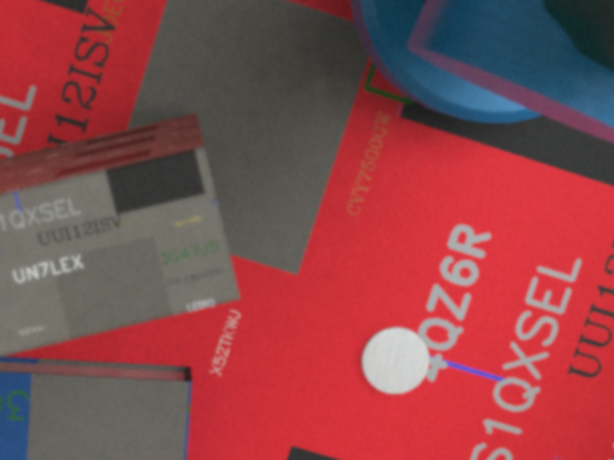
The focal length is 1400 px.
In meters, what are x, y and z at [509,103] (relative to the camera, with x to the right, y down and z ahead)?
(0.069, -0.043, 0.477)

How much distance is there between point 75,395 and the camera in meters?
0.488

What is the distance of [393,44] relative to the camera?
0.471m

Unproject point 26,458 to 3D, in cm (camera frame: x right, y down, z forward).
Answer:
(-9.8, 8.0, 48.9)

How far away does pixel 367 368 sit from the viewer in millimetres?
519

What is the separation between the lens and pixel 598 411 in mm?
531

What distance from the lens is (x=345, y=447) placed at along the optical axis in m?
0.524

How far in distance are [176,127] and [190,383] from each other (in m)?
0.100

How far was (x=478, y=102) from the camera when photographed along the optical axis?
1.561 ft

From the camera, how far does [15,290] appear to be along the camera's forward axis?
335 millimetres

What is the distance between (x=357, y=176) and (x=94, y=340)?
0.371ft

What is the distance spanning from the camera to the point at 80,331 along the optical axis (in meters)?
0.337

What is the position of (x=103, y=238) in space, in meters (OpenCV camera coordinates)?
(-0.049, 0.002, 0.335)

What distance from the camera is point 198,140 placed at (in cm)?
35.9
